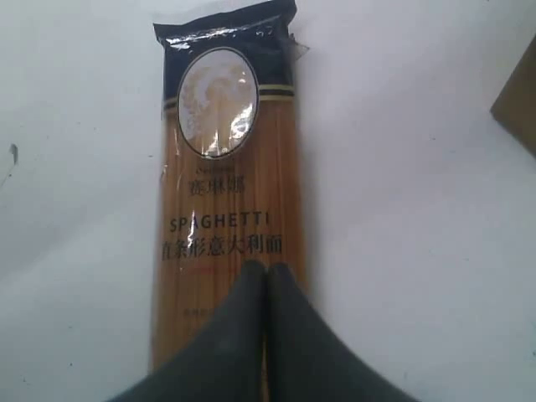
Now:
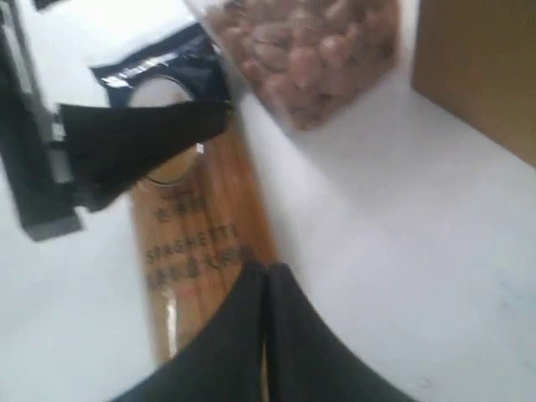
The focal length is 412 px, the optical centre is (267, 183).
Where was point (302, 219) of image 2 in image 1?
[337, 224]
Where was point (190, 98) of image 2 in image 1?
[250, 73]
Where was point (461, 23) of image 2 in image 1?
out of view
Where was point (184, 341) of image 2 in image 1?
[191, 318]
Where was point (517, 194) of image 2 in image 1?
out of view
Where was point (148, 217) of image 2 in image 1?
[181, 185]
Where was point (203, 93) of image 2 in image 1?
[264, 72]
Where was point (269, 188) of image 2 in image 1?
[309, 184]
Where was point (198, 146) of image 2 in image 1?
[248, 125]
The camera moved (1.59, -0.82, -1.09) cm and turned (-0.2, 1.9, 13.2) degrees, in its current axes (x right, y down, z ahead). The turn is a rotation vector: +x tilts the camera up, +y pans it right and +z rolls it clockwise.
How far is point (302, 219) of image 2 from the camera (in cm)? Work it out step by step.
Same point in image 1: (337, 224)
Lens distortion: small
Without the rotation = (337, 224) rotated by (0.2, -1.9, -13.2) degrees = (330, 207)
Shift in x = 330 − 302 = 28 px
Pixels from centre = 330 − 267 = 63 px
Depth = (focal length × move right − pixels from centre × move ahead) ÷ shift = (412 × 1.59 − 63 × (-1.09)) ÷ 28 = (655.08 − (-68.67)) ÷ 28 = 723.75 ÷ 28 = 25.8 cm
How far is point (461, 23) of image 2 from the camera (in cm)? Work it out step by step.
Same point in image 1: out of view, so can't triangulate
Depth by eye ≈ 16.4 cm
